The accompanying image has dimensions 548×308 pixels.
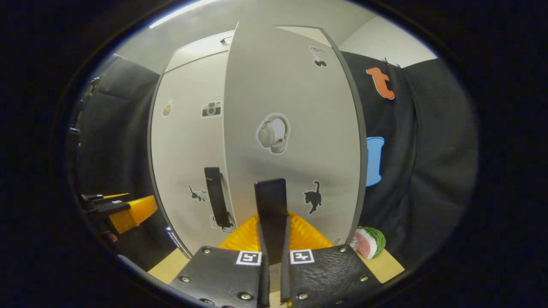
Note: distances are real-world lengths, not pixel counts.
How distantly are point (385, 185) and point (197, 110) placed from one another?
0.952 meters

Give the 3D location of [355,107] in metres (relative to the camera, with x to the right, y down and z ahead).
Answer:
(0.163, -0.115, 0.226)

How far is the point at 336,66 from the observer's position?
0.706 feet

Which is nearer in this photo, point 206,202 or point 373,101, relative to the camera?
point 206,202

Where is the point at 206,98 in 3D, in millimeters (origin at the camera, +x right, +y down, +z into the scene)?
(-145, -142, 241)

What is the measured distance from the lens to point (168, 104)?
23.2 centimetres

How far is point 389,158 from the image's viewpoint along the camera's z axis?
585 millimetres

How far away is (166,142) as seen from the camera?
23.7 centimetres

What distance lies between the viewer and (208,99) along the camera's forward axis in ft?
0.791

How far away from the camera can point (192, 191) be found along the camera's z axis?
0.813 feet

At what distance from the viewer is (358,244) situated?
39.5cm

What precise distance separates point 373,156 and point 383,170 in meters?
0.133

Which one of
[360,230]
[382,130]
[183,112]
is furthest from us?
[382,130]

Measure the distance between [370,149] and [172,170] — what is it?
2.696ft

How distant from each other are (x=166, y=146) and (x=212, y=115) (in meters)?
0.139

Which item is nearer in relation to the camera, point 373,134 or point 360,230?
point 360,230

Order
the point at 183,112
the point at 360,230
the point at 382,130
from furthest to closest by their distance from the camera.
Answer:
the point at 382,130 > the point at 360,230 > the point at 183,112

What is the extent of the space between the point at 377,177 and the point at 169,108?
0.950m

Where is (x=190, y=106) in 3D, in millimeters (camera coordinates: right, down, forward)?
(-185, -126, 238)

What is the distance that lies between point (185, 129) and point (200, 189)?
0.481 feet

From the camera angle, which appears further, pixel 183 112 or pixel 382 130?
pixel 382 130

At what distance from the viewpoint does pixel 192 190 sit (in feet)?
0.811

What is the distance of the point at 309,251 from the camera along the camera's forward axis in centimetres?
6.5
